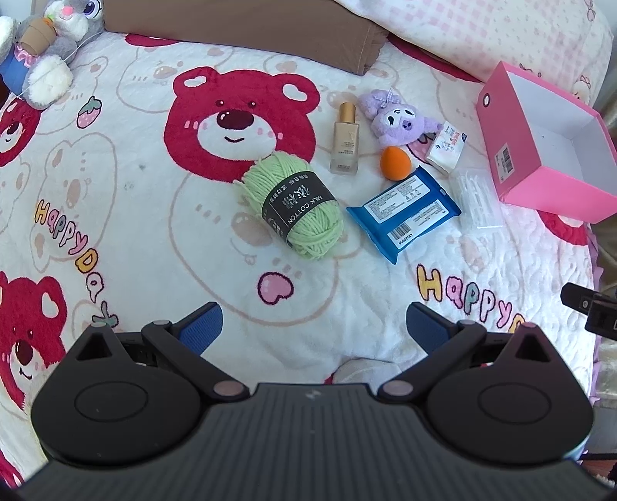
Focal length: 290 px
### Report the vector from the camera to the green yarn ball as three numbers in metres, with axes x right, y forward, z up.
(-0.016, 0.269, 0.028)

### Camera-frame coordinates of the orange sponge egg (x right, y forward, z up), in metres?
(0.102, 0.339, 0.093)

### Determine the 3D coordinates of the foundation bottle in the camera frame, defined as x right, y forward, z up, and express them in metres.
(0.043, 0.350, 0.124)

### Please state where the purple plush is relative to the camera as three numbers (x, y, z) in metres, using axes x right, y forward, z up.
(0.117, 0.356, 0.164)

